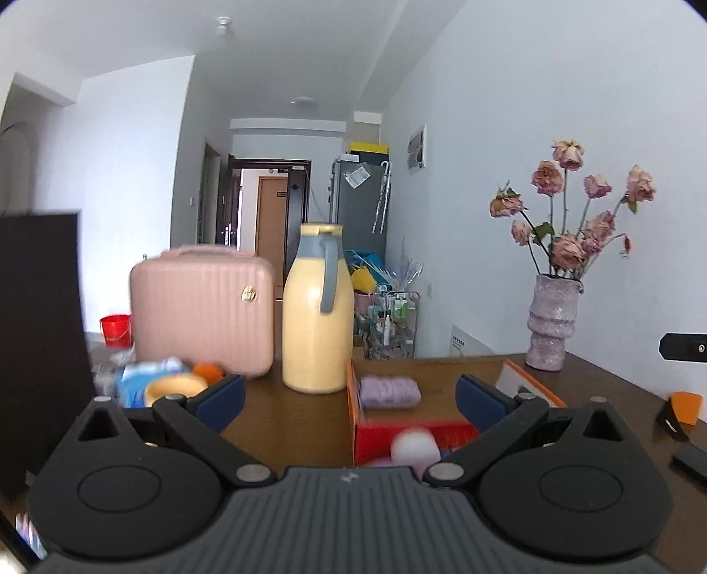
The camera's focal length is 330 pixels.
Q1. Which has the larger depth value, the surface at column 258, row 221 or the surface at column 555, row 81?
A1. the surface at column 258, row 221

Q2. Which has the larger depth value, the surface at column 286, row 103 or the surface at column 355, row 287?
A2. the surface at column 286, row 103

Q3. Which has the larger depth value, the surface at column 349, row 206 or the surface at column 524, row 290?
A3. the surface at column 349, row 206

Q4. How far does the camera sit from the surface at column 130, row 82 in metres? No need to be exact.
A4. 2.1 m

